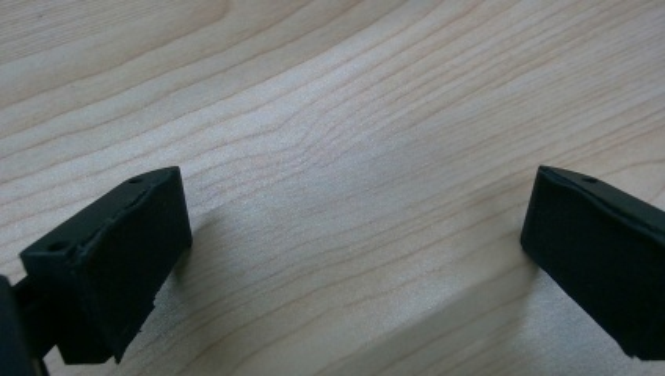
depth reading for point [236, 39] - 12.5 cm
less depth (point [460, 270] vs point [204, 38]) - Point [460, 270]
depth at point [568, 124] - 11.3 cm
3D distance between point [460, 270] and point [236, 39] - 10.9 cm
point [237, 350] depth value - 8.6 cm
